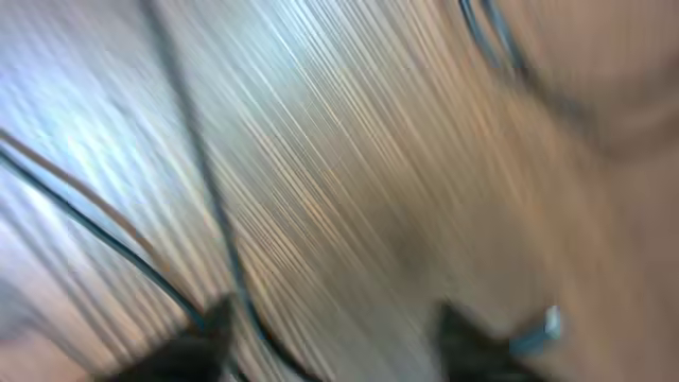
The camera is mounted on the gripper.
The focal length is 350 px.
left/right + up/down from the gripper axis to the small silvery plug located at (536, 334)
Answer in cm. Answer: Go 10.7 centimetres right and 7.8 centimetres down.
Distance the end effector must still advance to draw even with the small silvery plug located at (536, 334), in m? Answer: 0.061 metres in the pointing direction.
